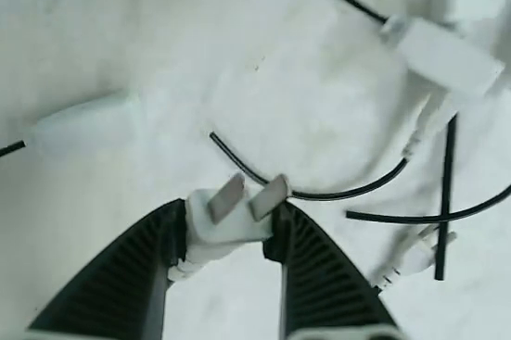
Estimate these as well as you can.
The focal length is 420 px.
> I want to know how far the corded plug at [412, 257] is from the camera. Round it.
About 10 inches
